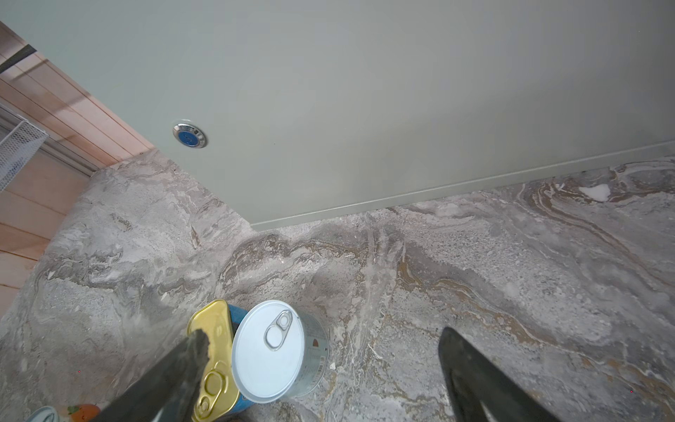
Operator: Tell me how wide the can located at (280, 347) is. Measure in meters. Answer in JSON.
Robot: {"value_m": 0.092}
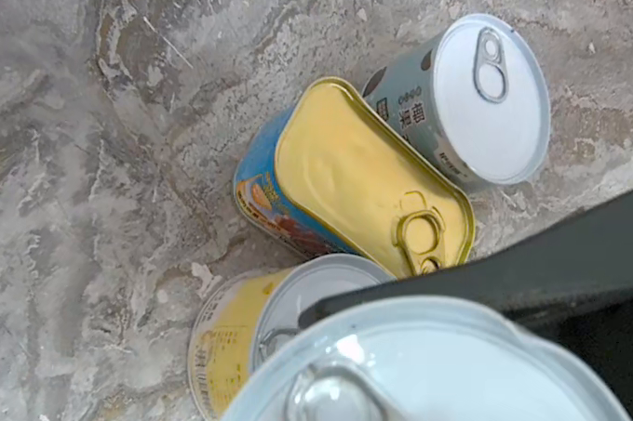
Operator: Tell me how wide the tin located at (462, 97) is. Measure in meters. Answer in JSON.
Robot: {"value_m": 0.080}
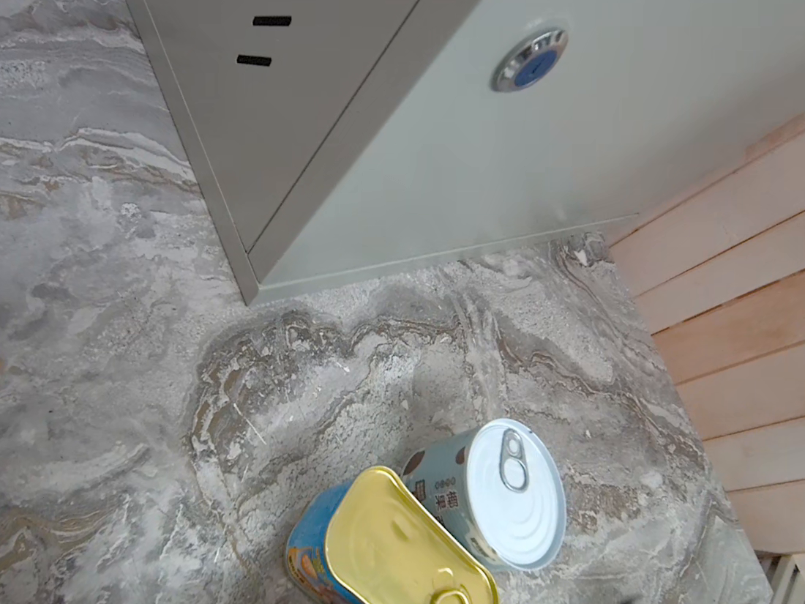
Operator: Tell me how wide the white-lidded tin located at (485, 478) is. Measure in meters. Answer in JSON.
Robot: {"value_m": 0.082}
